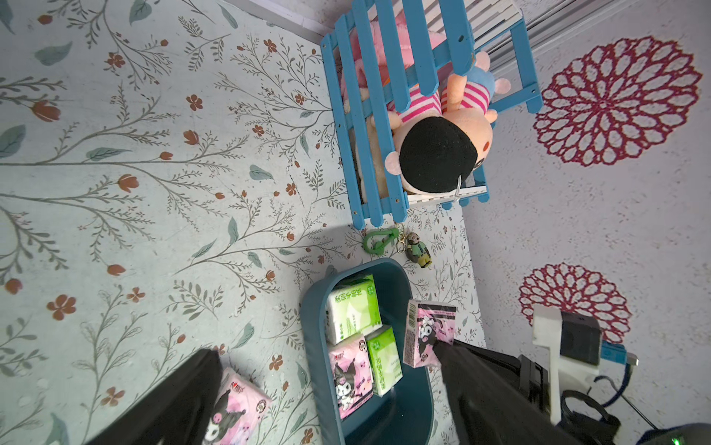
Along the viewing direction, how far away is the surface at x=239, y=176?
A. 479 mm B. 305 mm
B.
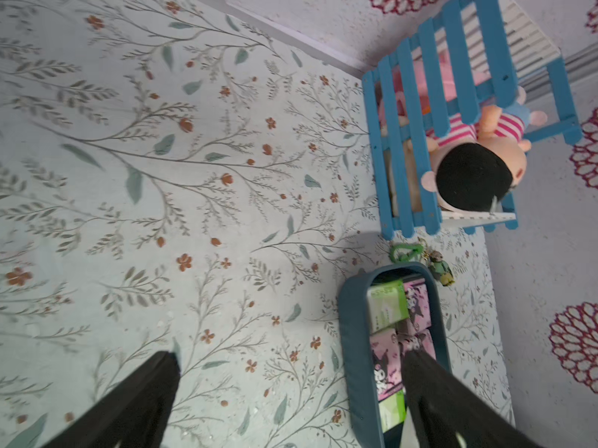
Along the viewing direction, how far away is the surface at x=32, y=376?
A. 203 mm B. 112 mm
A.
